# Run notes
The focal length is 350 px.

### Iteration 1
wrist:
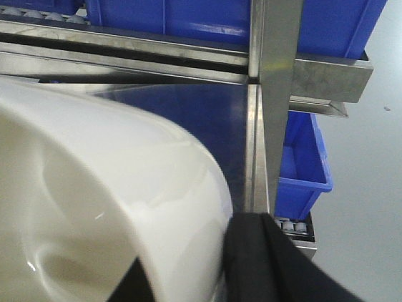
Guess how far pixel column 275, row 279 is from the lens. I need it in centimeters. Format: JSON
{"value_cm": 8.4}

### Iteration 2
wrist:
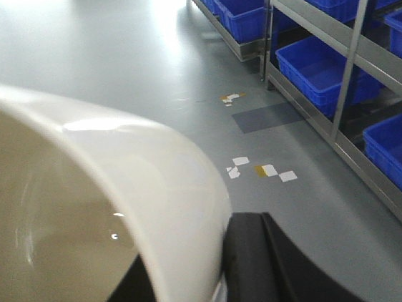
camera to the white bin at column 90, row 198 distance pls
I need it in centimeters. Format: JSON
{"value_cm": 16.6}
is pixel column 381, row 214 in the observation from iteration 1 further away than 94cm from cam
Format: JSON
{"value": true}
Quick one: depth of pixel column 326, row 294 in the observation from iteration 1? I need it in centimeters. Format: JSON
{"value_cm": 7.2}
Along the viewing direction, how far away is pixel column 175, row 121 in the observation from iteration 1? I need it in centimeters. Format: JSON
{"value_cm": 46.1}
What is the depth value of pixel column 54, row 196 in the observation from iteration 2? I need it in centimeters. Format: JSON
{"value_cm": 16.8}
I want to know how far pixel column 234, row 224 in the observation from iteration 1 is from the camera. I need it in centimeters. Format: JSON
{"value_cm": 11.0}
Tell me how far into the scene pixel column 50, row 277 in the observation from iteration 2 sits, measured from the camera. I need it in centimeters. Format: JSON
{"value_cm": 16.8}
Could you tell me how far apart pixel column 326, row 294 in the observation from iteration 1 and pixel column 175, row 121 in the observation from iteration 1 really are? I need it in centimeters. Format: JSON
{"value_cm": 39.9}
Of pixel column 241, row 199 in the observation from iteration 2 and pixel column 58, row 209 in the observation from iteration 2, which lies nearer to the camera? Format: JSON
{"value": "pixel column 58, row 209 in the observation from iteration 2"}
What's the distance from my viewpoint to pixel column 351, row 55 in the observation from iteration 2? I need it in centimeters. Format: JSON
{"value_cm": 116.5}
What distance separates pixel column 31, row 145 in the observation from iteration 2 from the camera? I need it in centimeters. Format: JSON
{"value_cm": 15.7}
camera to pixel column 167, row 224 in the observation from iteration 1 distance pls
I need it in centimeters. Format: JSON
{"value_cm": 8.2}
